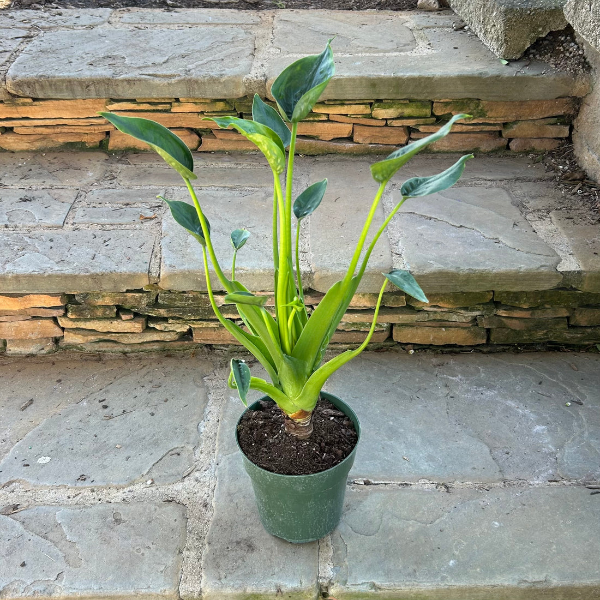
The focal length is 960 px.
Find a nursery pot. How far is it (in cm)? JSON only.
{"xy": [301, 492], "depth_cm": 117.8}
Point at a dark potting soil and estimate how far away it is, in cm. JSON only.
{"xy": [292, 449], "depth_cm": 120.5}
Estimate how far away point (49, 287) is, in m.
1.466
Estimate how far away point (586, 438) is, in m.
1.381
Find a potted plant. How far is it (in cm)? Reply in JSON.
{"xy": [291, 317], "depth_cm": 112.5}
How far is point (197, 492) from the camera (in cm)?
131.3
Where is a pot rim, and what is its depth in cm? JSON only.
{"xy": [308, 474], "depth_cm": 116.4}
